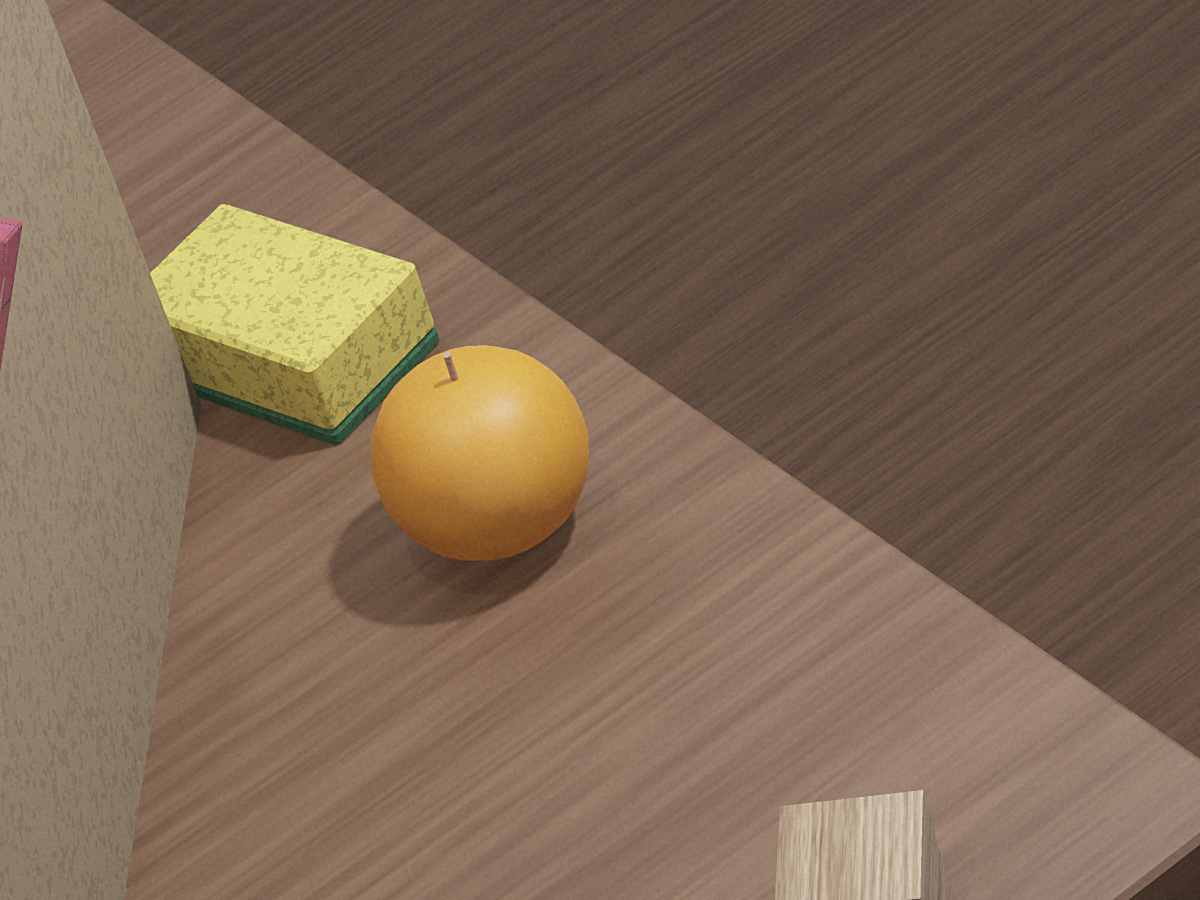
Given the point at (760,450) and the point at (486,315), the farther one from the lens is the point at (760,450).
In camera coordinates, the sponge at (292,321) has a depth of 1.61 m.
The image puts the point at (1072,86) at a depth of 3.00 m.
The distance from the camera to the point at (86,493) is 1.50 m.
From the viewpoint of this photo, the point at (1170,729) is 2.58 m away.
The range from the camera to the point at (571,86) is 3.12 m.
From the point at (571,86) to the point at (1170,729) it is 0.74 m.
